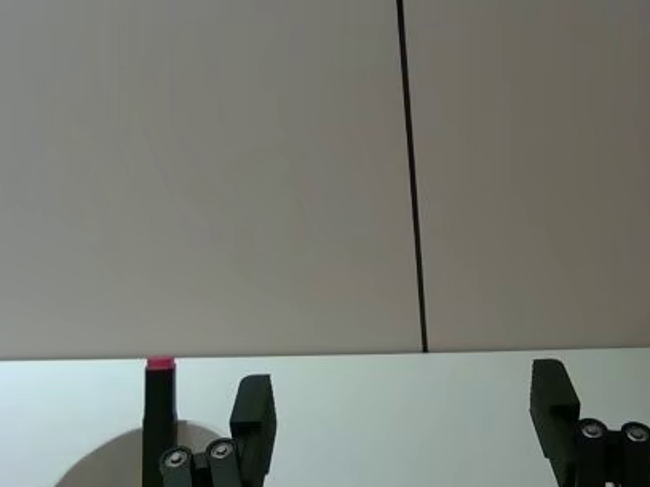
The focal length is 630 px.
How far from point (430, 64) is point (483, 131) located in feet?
0.197

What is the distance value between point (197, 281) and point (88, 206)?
102mm

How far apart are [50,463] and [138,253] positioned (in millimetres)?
166

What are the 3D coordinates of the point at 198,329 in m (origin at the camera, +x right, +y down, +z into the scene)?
(-0.106, 0.072, 0.554)

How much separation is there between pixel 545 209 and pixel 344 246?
0.506 feet

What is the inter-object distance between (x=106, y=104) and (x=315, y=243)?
18.3 cm

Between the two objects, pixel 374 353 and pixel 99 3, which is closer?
pixel 99 3

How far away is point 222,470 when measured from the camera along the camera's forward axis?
0.146 meters

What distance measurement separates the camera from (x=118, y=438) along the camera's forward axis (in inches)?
12.64

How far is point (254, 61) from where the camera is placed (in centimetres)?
43.0

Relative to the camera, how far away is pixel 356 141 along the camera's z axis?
0.446 metres

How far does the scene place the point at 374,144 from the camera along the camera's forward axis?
17.52 inches

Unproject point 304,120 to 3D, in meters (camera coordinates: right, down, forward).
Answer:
(-0.014, -0.088, 0.445)

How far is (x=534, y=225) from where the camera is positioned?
45.4 centimetres

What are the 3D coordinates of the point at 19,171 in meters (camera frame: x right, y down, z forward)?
(-0.234, -0.056, 0.505)

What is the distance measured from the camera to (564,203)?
44.1cm

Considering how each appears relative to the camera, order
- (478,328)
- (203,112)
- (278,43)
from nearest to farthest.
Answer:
1. (278,43)
2. (203,112)
3. (478,328)

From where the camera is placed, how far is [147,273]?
53.4 centimetres

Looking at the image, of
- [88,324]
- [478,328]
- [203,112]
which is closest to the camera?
[203,112]

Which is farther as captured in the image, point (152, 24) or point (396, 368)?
point (396, 368)

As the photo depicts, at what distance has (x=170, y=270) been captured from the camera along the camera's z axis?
0.528m

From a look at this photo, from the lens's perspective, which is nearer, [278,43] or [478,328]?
[278,43]

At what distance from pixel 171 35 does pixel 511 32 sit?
0.751 ft
